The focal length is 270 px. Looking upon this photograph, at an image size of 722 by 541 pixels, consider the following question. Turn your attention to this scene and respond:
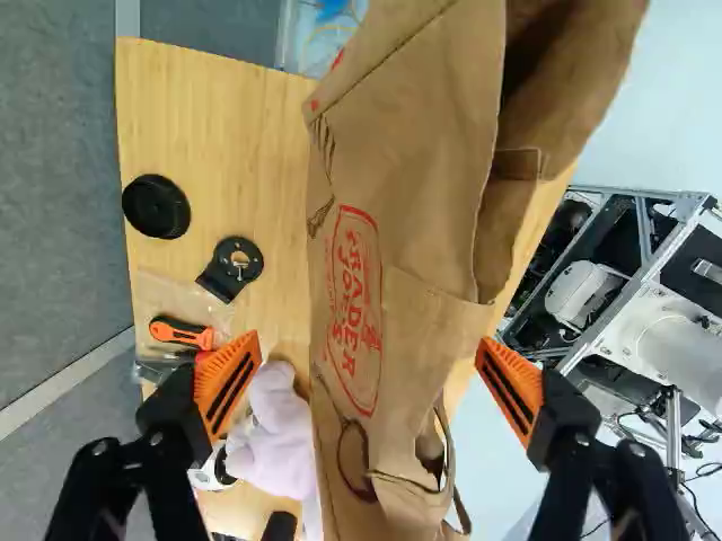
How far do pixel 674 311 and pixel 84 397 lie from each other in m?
1.13

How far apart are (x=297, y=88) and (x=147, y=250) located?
1.098 feet

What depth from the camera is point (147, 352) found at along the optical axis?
492 millimetres

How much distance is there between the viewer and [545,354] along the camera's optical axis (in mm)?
686

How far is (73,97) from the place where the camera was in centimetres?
32.2

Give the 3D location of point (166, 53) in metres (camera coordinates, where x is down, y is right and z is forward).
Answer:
(-0.281, -0.252, 0.319)

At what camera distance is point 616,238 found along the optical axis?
0.72 metres

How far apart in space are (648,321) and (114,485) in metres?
0.82

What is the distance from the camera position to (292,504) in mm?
639

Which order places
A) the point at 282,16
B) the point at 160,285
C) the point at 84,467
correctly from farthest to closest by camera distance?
the point at 282,16
the point at 160,285
the point at 84,467

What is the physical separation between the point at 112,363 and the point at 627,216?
1232 mm

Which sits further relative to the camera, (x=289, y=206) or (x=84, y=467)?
(x=289, y=206)

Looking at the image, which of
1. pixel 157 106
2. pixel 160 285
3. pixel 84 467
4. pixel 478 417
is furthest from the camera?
pixel 478 417

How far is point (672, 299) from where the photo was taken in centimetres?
53.3

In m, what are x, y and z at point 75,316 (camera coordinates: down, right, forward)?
(0.053, -0.450, 0.397)

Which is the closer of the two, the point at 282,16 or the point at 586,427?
the point at 586,427

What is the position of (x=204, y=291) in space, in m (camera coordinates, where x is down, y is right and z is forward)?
(0.016, -0.271, 0.436)

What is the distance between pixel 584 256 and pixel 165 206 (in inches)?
38.86

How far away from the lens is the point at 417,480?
0.14 metres

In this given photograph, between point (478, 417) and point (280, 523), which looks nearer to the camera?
point (280, 523)

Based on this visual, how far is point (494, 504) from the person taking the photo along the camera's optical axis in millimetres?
1560

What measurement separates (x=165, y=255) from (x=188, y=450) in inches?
16.22

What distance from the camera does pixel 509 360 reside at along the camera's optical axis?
14.6cm
